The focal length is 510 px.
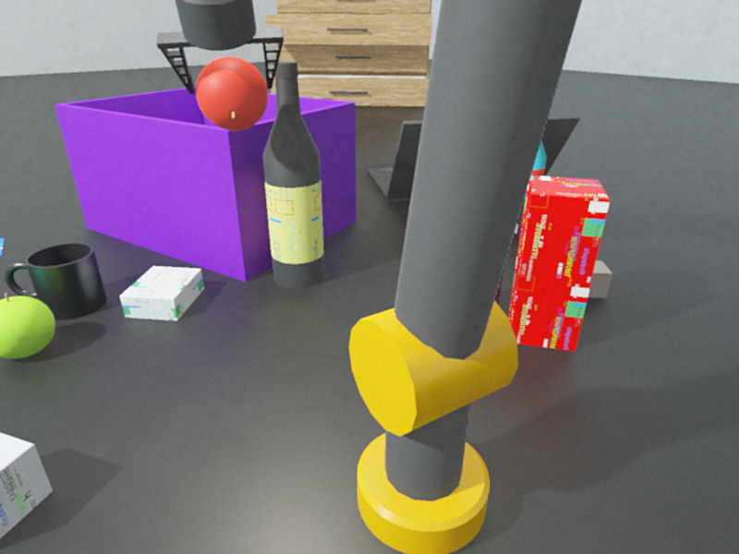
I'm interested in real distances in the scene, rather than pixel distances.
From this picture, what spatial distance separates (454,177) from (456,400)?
147 millimetres

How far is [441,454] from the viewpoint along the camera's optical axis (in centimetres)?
35.4

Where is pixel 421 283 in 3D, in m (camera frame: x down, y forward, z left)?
(0.003, 0.289, -0.030)

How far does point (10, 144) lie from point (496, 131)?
70.56 inches

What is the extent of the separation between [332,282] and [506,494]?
1.360ft

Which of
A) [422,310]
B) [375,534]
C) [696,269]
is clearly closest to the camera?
[422,310]

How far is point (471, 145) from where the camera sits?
23.6cm

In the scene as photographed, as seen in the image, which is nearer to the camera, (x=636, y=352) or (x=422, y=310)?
(x=422, y=310)

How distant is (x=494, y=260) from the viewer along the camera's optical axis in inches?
10.89

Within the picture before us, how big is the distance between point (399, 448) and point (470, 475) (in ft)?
0.244

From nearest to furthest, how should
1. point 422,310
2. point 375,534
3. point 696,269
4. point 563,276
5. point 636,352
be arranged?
point 422,310 → point 375,534 → point 563,276 → point 636,352 → point 696,269

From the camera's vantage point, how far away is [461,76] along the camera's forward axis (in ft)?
0.735

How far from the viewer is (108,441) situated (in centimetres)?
47.2

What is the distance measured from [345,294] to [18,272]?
1.667 ft

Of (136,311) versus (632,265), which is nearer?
(136,311)

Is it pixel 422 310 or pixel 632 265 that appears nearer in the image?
pixel 422 310

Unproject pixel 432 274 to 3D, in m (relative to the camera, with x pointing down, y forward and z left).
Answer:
(-0.001, 0.281, -0.035)

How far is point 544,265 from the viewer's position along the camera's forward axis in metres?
0.564

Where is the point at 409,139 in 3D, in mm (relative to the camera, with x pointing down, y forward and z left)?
(-252, 937, -74)

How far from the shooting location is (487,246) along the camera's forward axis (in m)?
0.268

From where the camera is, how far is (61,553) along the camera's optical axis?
374mm

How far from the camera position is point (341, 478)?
0.435 meters

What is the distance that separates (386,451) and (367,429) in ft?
0.339
